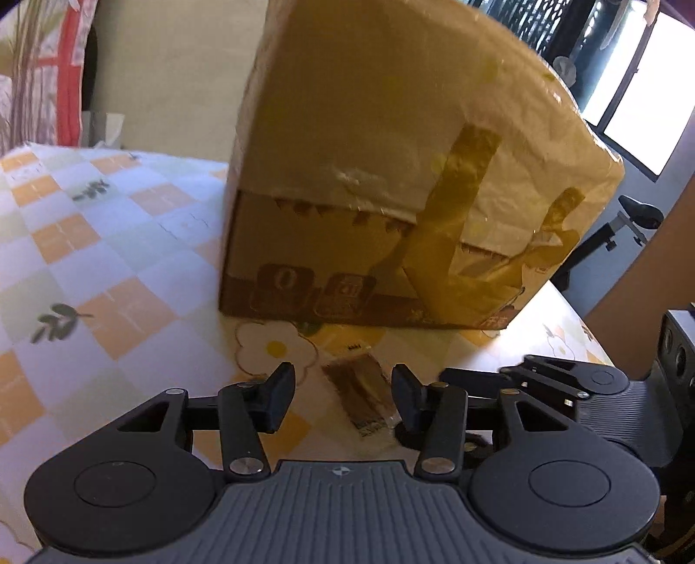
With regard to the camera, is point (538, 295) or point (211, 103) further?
point (211, 103)

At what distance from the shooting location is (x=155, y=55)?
81.1 cm

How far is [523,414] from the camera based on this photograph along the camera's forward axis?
83mm

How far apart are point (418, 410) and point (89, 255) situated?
0.25 meters

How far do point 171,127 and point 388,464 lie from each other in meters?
1.41

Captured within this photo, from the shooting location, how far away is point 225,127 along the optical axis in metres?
1.16

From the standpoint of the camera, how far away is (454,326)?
0.29 m

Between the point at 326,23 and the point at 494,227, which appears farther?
the point at 494,227

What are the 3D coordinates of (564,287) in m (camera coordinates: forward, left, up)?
(1.272, -1.036, 0.040)

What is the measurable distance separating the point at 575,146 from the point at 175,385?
29.4 cm

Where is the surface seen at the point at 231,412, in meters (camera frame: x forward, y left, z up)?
(0.083, 0.030, -0.032)

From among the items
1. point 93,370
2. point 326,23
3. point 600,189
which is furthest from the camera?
point 600,189

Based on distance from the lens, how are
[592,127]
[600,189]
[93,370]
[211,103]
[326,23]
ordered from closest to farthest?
[326,23]
[93,370]
[600,189]
[211,103]
[592,127]

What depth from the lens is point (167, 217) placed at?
0.859 ft

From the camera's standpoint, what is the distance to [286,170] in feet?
0.49

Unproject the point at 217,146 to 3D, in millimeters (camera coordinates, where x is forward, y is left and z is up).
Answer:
(1211, 521, 631)

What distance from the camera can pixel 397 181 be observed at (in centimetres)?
16.4

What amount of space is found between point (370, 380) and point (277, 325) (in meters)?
0.07

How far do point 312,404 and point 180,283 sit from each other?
0.414ft

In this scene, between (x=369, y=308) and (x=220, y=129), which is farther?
(x=220, y=129)

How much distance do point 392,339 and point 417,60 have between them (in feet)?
0.65

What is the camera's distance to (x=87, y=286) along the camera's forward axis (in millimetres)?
179

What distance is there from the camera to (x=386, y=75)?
0.12 m
